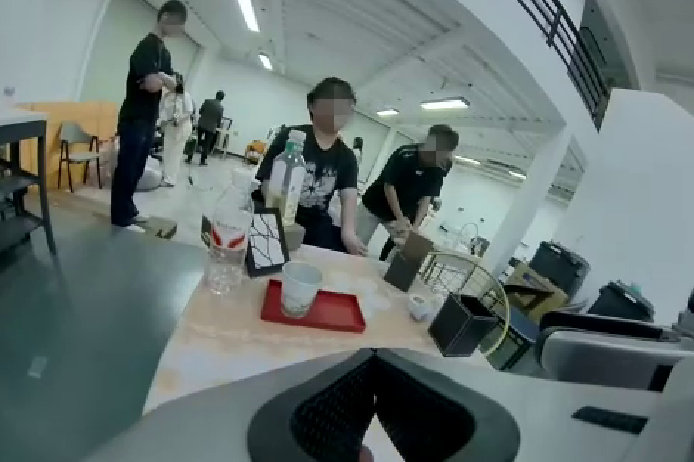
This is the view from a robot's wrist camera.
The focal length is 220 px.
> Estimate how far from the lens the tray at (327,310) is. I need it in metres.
It's roughly 0.430 metres from the lens.
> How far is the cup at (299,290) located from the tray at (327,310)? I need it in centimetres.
Roughly 10.3 centimetres in a straight line.
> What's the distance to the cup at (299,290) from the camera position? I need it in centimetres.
Its depth is about 35.1 centimetres.
